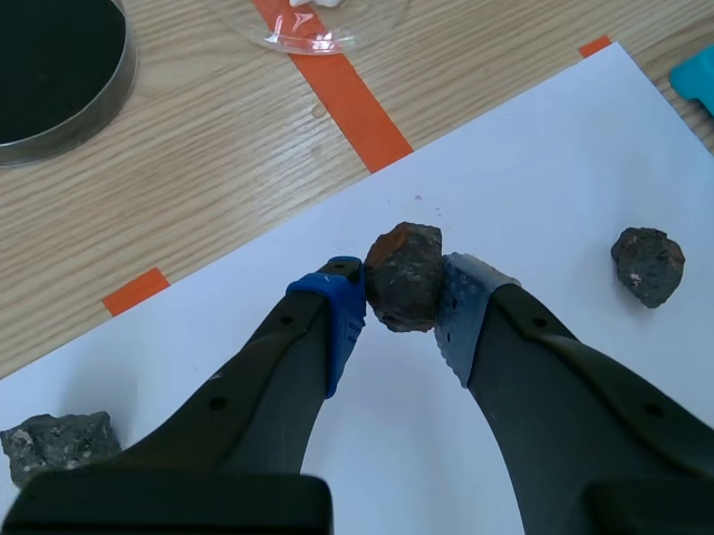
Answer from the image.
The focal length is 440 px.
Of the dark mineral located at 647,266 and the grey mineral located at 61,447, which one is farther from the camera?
the dark mineral
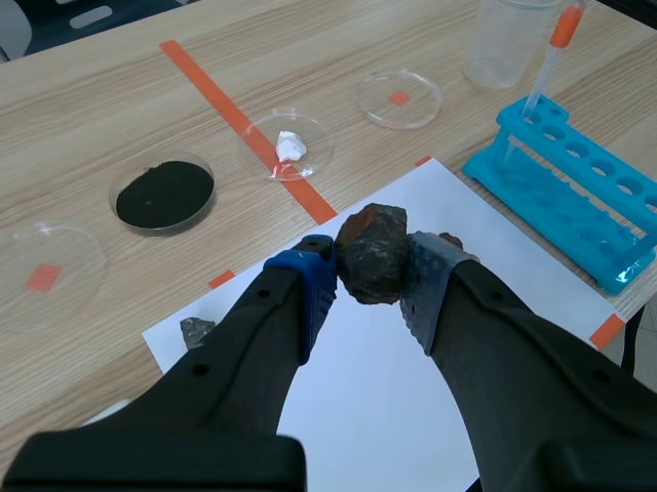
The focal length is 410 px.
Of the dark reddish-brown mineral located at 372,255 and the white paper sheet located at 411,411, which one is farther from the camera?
the white paper sheet
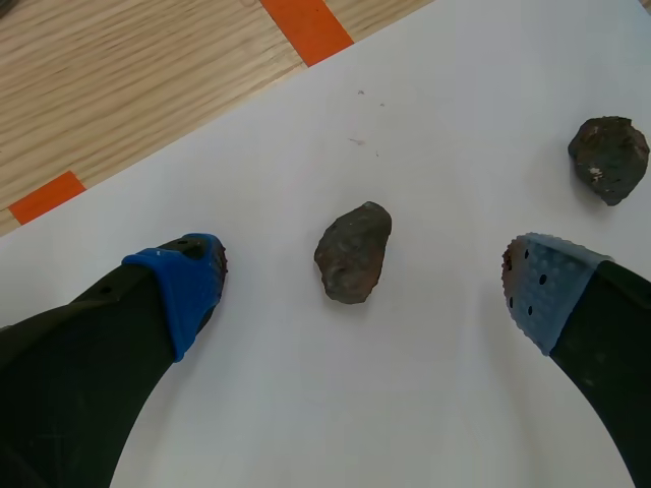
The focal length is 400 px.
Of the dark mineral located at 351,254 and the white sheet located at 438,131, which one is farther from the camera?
the white sheet
